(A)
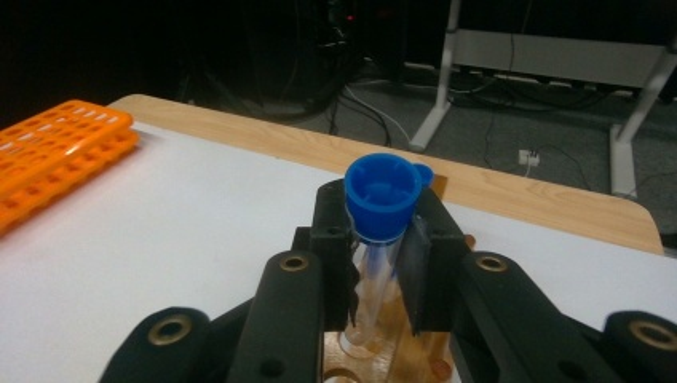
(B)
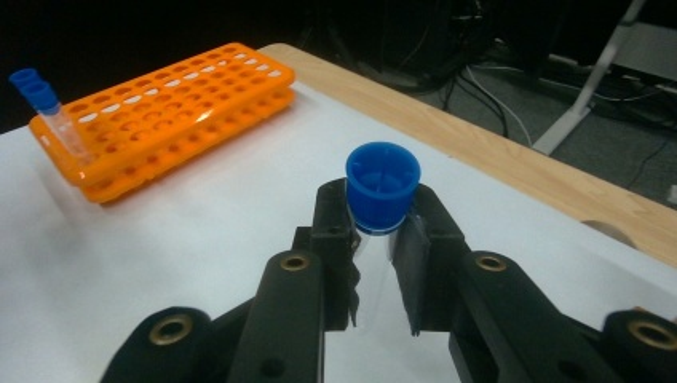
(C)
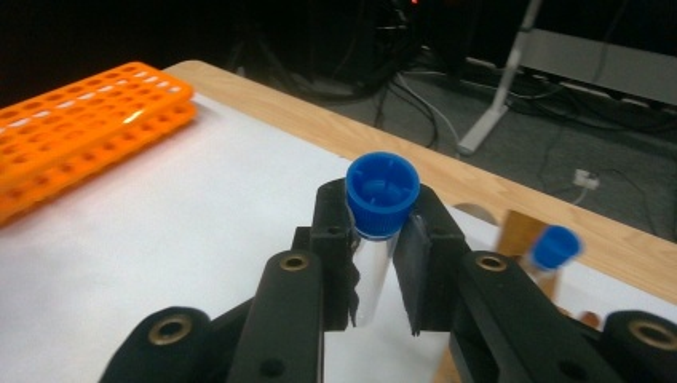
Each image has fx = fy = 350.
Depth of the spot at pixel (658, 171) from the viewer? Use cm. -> The distance between the lens and the spot at pixel (658, 171) is 134.7 cm.
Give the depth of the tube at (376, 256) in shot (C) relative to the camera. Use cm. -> Judging by eye, the tube at (376, 256) in shot (C) is 9.6 cm from the camera.
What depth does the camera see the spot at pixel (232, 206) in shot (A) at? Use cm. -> The spot at pixel (232, 206) in shot (A) appears at a camera distance of 36.9 cm.
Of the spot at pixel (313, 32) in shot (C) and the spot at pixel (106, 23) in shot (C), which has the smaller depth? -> From the camera's viewpoint, the closer of the spot at pixel (313, 32) in shot (C) and the spot at pixel (106, 23) in shot (C) is the spot at pixel (106, 23) in shot (C).
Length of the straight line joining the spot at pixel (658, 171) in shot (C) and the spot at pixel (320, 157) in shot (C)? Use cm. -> The distance of the spot at pixel (658, 171) in shot (C) from the spot at pixel (320, 157) in shot (C) is about 159.3 cm.
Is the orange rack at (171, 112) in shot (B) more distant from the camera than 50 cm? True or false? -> false
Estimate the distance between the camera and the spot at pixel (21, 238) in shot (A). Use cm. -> The camera depth at the spot at pixel (21, 238) in shot (A) is 35.0 cm.
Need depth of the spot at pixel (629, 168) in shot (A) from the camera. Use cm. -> The range from the camera to the spot at pixel (629, 168) in shot (A) is 129.1 cm.
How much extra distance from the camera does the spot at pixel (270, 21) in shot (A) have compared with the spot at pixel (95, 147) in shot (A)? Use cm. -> Compared with the spot at pixel (95, 147) in shot (A), the spot at pixel (270, 21) in shot (A) is farther from the lens by 103.7 cm.
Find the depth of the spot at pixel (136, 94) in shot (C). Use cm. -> The depth of the spot at pixel (136, 94) in shot (C) is 39.4 cm.
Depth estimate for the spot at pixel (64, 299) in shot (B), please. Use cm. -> Relative to the camera, the spot at pixel (64, 299) in shot (B) sits at a depth of 25.4 cm.
